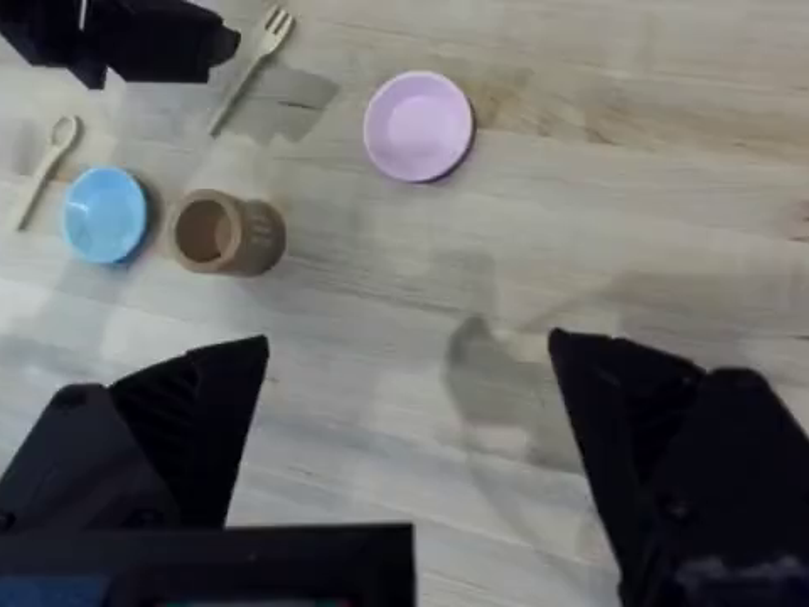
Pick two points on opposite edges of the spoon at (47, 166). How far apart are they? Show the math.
True size ≈ 10.8 cm
Opposite edges: (16, 230), (73, 117)
Size in pixels = √((73 - 16)² + (230 - 117)²) = 127 px
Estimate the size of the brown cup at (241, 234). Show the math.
True size ≈ 8.1 cm
Opposite edges: (170, 228), (286, 238)
Size in pixels = √((286 - 170)² + (238 - 228)²) = 116 px
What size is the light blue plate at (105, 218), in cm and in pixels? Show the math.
True size ≈ 7.6 cm
Opposite edges: (104, 167), (104, 262)
Size in pixels = 262 - 167 = 95 px
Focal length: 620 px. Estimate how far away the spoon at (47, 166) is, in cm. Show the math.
Depth = focal length · true size / size in pixels = 620 · 10.8 / 127 = 52.7 cm
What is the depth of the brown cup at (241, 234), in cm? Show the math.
Depth = focal length · true size / size in pixels = 620 · 8.1 / 116 = 43.3 cm
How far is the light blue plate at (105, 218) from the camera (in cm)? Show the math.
Depth = focal length · true size / size in pixels = 620 · 7.6 / 95 = 49.6 cm
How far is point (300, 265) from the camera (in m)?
0.47
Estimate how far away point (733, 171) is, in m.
0.40
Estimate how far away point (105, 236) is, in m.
0.50
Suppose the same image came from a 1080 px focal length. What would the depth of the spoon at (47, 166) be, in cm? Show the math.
Depth = focal length · true size / size in pixels = 1080 · 10.8 / 127 = 91.8 cm
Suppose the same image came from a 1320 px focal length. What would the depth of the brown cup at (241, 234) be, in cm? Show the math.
Depth = focal length · true size / size in pixels = 1320 · 8.1 / 116 = 92.2 cm
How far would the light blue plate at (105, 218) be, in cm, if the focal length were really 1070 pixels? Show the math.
Depth = focal length · true size / size in pixels = 1070 · 7.6 / 95 = 85.6 cm
